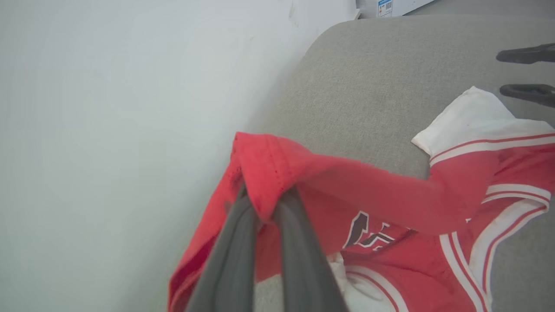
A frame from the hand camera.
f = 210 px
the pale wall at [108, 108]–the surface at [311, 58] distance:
460 mm.
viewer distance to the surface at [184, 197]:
527 mm.
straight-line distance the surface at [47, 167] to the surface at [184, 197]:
264 mm.
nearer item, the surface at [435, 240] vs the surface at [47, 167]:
The surface at [435, 240].
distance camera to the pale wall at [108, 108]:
364 mm.
